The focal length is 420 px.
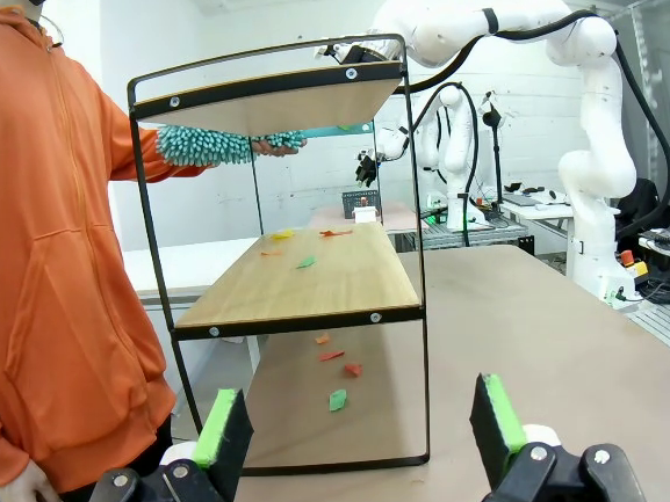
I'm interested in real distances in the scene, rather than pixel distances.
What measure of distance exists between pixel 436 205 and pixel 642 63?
7.660 ft

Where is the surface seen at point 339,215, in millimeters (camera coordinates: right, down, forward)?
(27, -206, 2401)

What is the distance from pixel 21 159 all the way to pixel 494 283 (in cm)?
81.7

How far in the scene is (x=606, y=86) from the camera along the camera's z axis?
76.2cm

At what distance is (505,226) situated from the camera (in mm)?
2023

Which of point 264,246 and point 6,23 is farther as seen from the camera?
point 264,246

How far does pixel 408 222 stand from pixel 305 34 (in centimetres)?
214.8

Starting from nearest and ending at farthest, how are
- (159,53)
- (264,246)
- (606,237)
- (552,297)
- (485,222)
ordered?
(264,246)
(552,297)
(606,237)
(485,222)
(159,53)

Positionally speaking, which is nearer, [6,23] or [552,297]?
[6,23]

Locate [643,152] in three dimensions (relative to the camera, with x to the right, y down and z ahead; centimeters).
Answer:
(260.2, -85.4, 280.8)

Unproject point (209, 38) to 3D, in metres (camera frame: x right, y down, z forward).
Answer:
(-1.073, -1.850, 3.223)

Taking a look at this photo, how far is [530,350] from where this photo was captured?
52.6cm

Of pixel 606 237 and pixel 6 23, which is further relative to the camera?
pixel 606 237

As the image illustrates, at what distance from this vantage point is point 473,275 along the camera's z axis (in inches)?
34.22

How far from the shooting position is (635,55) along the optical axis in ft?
8.563

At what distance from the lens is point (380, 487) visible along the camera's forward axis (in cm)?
32.6

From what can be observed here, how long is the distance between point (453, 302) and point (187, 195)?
7.787ft

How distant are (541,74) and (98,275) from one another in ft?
12.979

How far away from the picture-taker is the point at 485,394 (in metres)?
0.121

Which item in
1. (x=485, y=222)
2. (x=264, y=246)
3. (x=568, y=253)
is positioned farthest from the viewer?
(x=485, y=222)

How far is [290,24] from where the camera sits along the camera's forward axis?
3.233 metres

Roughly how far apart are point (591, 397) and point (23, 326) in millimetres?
654

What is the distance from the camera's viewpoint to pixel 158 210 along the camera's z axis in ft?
7.397
